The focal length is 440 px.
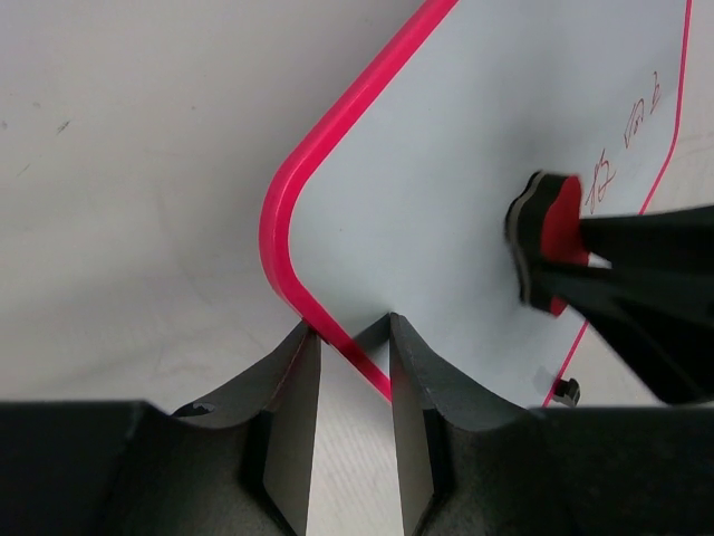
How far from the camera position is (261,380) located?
9.0 cm

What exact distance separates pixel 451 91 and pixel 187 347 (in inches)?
8.12

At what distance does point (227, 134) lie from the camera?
28.5 centimetres

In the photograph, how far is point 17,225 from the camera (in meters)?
0.242

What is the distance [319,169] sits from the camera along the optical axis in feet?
0.386

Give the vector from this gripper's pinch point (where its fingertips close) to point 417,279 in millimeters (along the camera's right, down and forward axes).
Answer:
(23, -15, 11)

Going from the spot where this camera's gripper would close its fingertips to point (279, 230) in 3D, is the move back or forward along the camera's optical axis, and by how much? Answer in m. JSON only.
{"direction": "back", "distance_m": 0.037}

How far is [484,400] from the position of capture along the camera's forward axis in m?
0.078

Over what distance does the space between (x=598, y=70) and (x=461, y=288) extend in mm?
147

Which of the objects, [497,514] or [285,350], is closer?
[497,514]

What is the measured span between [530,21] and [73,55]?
0.259 metres

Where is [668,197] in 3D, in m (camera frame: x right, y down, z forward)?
(0.294, -0.074, 0.411)

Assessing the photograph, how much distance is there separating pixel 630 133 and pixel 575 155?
0.296 ft

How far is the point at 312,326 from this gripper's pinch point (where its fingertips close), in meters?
0.027

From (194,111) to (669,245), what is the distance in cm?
27.2

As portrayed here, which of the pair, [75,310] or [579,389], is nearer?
[75,310]

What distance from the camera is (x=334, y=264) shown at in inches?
5.06

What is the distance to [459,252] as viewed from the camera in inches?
6.95

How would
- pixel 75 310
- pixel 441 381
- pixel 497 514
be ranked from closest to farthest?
pixel 497 514 → pixel 441 381 → pixel 75 310

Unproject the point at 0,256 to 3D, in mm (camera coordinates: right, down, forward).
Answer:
(-198, -10, 238)

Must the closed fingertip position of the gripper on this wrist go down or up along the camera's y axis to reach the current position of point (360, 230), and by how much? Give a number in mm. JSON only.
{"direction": "up", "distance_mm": 31}

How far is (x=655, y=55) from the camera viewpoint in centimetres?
28.2

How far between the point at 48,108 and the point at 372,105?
23.1 cm

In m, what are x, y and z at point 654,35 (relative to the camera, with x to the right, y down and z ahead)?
(0.184, -0.150, 0.271)

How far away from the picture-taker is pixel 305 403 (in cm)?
10.3

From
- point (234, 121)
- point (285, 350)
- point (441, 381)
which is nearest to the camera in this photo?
point (441, 381)

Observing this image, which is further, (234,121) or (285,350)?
(234,121)
